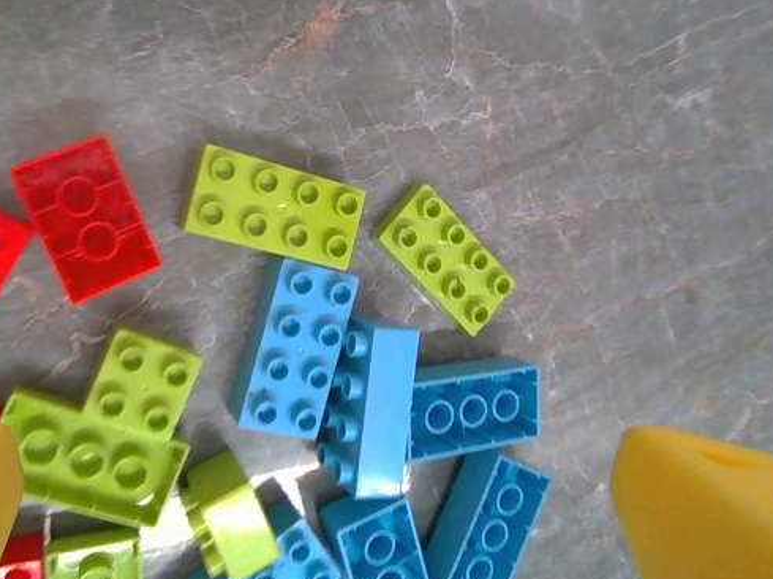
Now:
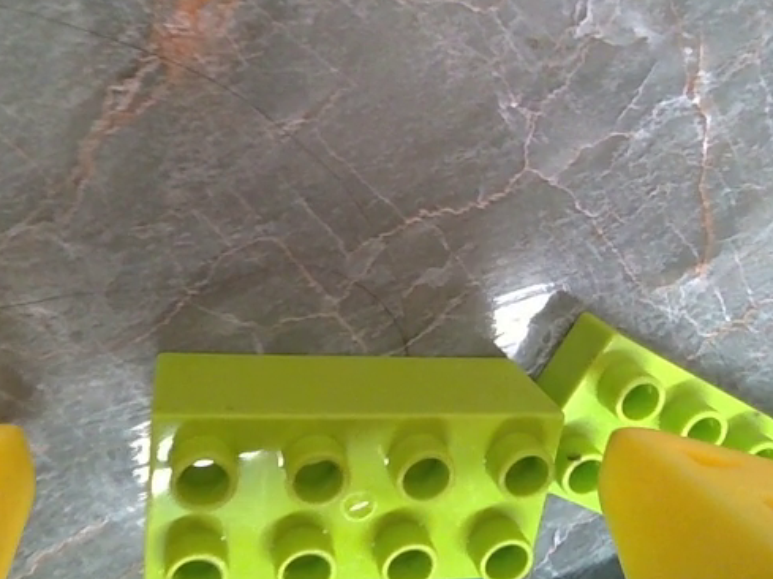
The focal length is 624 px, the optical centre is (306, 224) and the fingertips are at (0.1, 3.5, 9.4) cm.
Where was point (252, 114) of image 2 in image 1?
[329, 64]
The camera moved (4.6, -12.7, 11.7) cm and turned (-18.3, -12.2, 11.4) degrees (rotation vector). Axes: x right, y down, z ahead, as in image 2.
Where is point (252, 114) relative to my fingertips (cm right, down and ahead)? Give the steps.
Match in image 1: (329, 64)
Lens distortion: small
With the camera's turn undone = (329, 64) rotated by (18.3, 12.2, -11.4) degrees = (419, -201)
Disparity in y = -201 − 114 = -315 px
Pixels from centre = -201 − 224 = -425 px
Depth = (focal length × move down − pixels from centre × move ahead) / disparity = (624 × (-12.7) − (-425) × 11.7) / (-315) = (-7924.8 − (-4972.5)) / (-315) = -2952.3 / (-315) = 9.4 cm
Right of the camera = (x − centre x) × depth / focal length = (252 − 306) × 9.4 / 624 = -0.8 cm
Down from the camera = (y − centre y) × depth / focal length = (114 − 224) × 9.4 / 624 = -1.7 cm
Offset = (right, down, depth) − fingertips = (-0.8, -1.7, 9.4) − (0.1, 3.5, 9.4) = (-0.9, -5.2, 0.0) cm
Between the fingers? no
